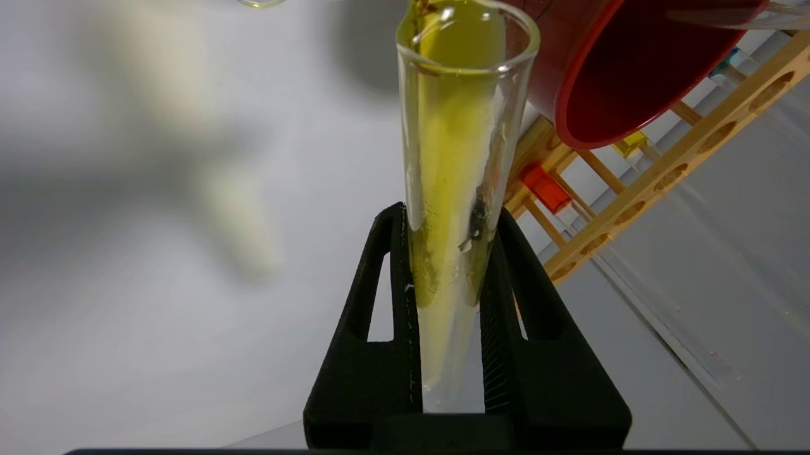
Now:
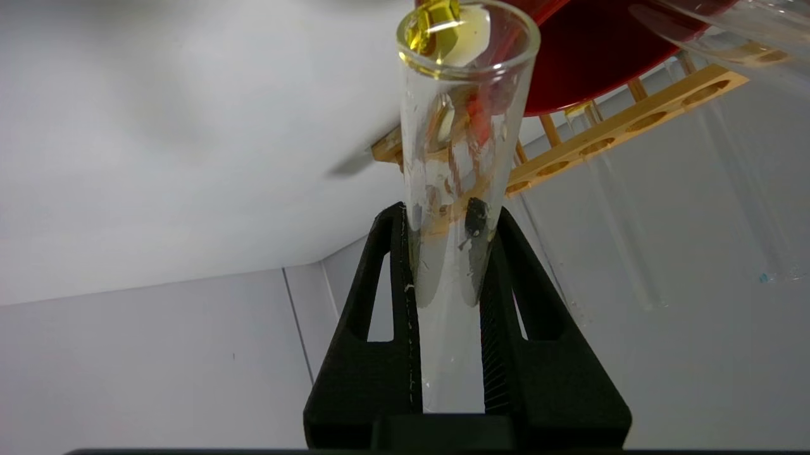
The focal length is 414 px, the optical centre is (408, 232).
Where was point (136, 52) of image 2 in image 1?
[211, 190]
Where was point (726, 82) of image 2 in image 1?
[792, 74]
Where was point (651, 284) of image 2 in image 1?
[788, 326]
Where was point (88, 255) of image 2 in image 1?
[172, 416]
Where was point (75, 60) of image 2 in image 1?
[161, 208]
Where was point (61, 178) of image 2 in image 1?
[148, 332]
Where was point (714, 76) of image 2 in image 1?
[776, 70]
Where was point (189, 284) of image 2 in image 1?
[270, 435]
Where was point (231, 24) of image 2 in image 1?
[290, 147]
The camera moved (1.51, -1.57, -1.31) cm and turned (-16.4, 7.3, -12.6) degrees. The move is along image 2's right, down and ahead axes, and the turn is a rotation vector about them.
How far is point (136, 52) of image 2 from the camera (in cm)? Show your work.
Match in image 1: (211, 190)
Lens distortion: small
With the camera's turn undone = (211, 190) rotated by (16.4, -7.3, 12.6) degrees = (150, -2)
Shift in y = -2 - 52 = -54 px
Pixels from centre = -2 - 232 = -234 px
Depth = (focal length * move down - pixels from centre * move ahead) / shift = (414 * (-1.57) - (-234) * (-1.31)) / (-54) = (-649.98 - 306.54) / (-54) = -956.52 / (-54) = 17.7 cm
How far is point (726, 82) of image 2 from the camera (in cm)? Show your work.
Match in image 1: (792, 74)
Lens distortion: small
With the camera's turn undone = (792, 74) rotated by (16.4, -7.3, 12.6) degrees = (780, 37)
Shift in x = 780 - 726 = 54 px
Pixels from centre = 780 - 408 = 372 px
Depth = (focal length * move right - pixels from centre * move ahead) / shift = (414 * 1.51 - 372 * (-1.31)) / 54 = (625.14 - (-487.32)) / 54 = 1112.46 / 54 = 20.6 cm
